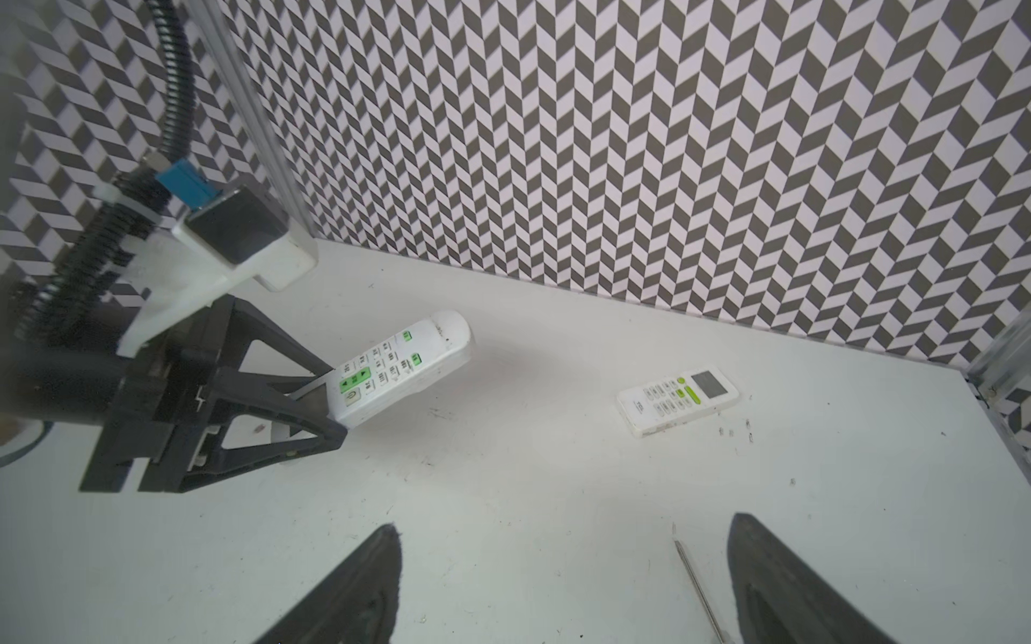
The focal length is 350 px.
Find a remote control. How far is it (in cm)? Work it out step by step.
Pixel: (401, 363)
Endpoints: (382, 341), (412, 394)
Size in pixels = √((412 − 382)² + (394 − 341)²) = 61 px
True size ≈ 4.6 cm
Depth = focal length × true size ÷ size in pixels = 350 × 4.6 ÷ 61 = 26.4 cm
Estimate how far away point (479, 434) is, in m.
0.399
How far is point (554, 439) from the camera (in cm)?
39.4
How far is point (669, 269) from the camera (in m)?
0.544
